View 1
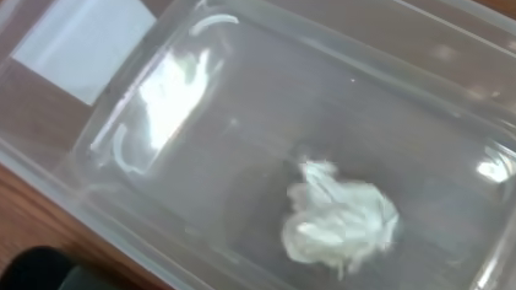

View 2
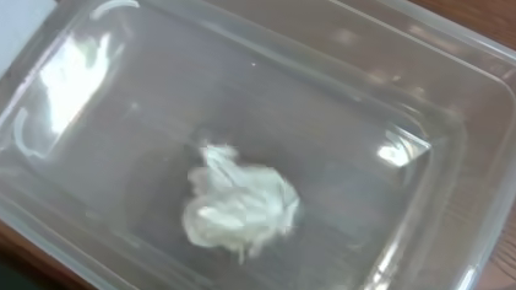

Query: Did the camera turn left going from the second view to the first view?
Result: yes
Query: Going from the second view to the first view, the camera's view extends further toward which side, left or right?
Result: left
